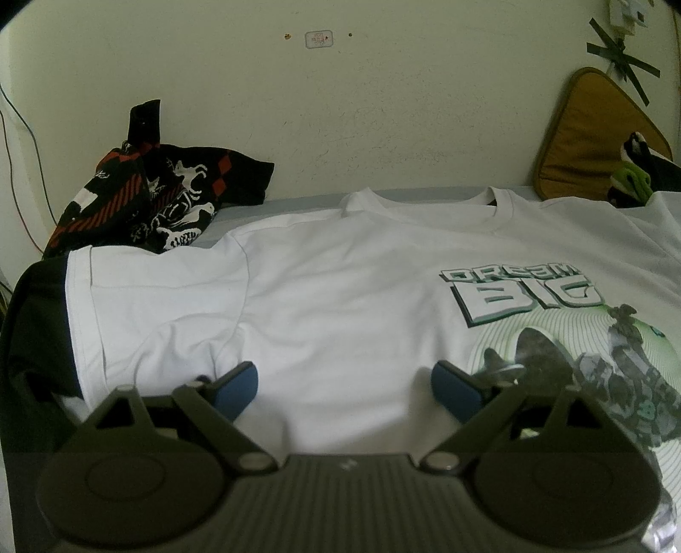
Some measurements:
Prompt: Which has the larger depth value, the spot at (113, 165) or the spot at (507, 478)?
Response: the spot at (113, 165)

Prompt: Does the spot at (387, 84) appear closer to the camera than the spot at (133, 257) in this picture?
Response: no

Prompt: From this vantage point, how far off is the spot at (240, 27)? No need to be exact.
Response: ~280 millimeters

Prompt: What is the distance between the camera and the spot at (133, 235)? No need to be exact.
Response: ~312 millimeters

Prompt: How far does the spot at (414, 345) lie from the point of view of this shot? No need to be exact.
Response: ~164 millimeters

